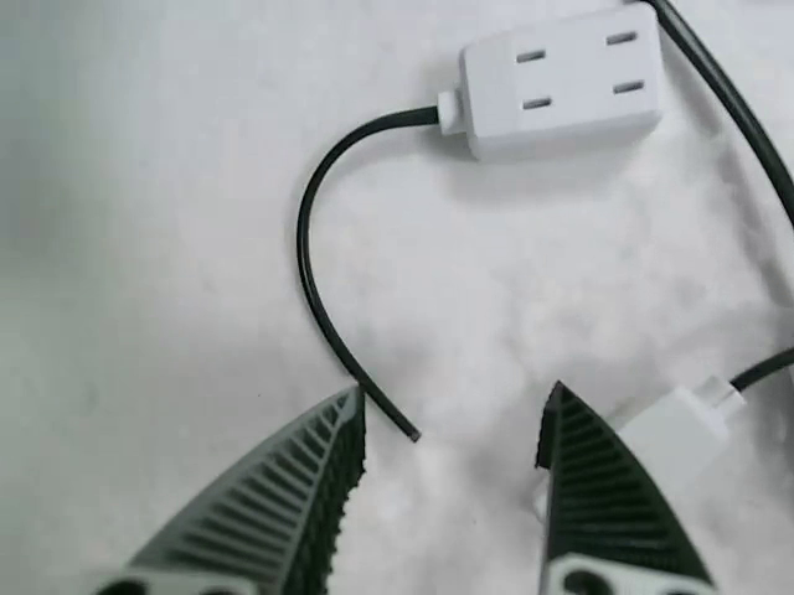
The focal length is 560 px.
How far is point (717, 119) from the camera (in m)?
0.13
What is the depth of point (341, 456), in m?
0.11
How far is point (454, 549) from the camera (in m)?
0.15
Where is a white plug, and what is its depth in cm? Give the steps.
Pixel: (572, 83)
Edges: (439, 114), (662, 64)
Size in pixels = √((662 − 439)² + (114 − 64)²) = 229 px
Actual size ≈ 5.1 cm
Depth = focal length × actual size ÷ size in pixels = 560 × 5.1 ÷ 229 = 12.5 cm
